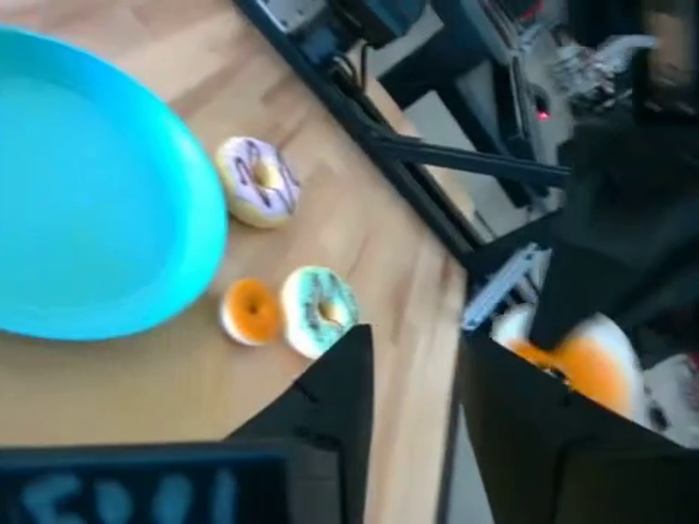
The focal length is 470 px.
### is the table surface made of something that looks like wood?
yes, it looks like wood

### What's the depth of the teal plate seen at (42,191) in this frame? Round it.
30 cm.

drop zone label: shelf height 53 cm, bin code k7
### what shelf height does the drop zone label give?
the label gives a shelf height of 53 cm.

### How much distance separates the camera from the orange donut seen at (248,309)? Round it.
35 cm.

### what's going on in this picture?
a robot gripper's view of a wooden table with a bright blue plate and a few toy-looking donuts beside it, with dark robot equipment off to the right.

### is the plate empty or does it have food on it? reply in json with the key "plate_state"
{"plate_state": "empty"}

